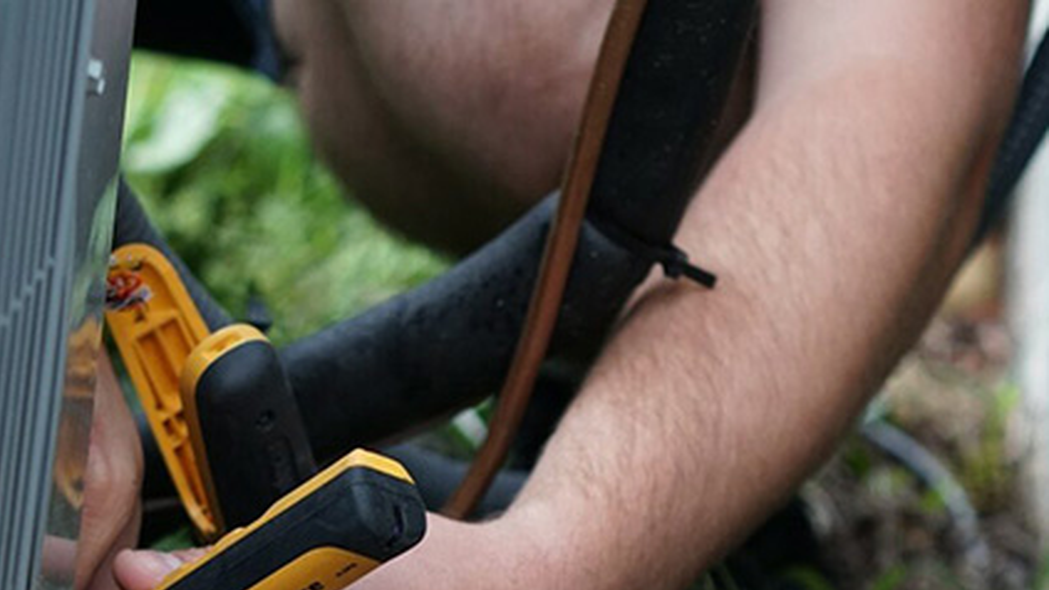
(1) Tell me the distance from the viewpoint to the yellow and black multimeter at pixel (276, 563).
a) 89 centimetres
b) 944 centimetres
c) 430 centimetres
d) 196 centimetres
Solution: a
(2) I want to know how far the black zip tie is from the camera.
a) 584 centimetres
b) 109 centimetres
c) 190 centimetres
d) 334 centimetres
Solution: b
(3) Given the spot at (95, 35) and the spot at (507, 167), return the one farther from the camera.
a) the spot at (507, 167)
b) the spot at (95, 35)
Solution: a
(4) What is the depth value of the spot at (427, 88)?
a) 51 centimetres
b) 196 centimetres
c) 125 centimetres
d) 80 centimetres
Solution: c
